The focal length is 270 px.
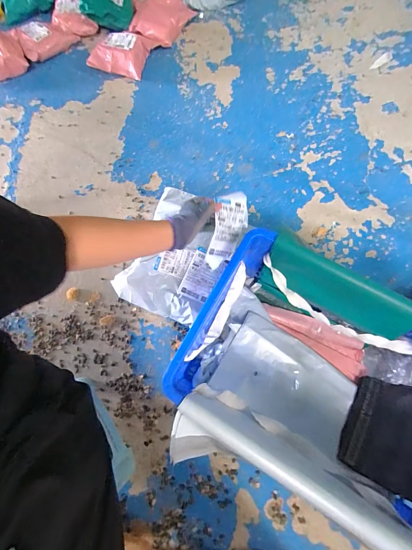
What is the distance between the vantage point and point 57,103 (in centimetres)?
105.1

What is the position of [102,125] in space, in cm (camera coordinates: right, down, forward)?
(-39.2, -56.5, 98.6)

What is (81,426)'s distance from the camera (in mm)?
349

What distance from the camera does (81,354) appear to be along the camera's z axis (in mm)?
726

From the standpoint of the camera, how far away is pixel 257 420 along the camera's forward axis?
1.876ft

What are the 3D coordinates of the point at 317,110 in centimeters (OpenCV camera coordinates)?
(40.5, -60.4, 98.8)

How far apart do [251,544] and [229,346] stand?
1.316ft

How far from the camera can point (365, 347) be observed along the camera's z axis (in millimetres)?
705

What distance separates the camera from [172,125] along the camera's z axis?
945mm

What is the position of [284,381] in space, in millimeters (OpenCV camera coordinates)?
(177, 237, 649)

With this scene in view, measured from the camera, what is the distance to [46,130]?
3.143 ft

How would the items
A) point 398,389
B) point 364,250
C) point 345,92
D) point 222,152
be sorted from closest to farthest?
point 398,389 < point 364,250 < point 222,152 < point 345,92

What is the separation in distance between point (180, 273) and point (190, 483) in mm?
478

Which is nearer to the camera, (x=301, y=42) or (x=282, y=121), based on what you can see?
(x=282, y=121)

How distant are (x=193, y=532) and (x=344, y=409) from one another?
41.8 centimetres

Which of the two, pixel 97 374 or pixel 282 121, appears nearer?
pixel 97 374

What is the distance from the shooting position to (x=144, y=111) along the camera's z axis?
0.981 metres

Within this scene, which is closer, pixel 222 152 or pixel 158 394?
pixel 158 394

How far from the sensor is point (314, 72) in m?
1.038

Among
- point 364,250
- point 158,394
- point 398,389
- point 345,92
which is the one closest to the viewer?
point 398,389

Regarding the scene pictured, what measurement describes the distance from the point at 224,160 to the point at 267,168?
0.147 metres

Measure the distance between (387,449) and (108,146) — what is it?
110.9 centimetres

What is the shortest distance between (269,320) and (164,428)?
0.364 m
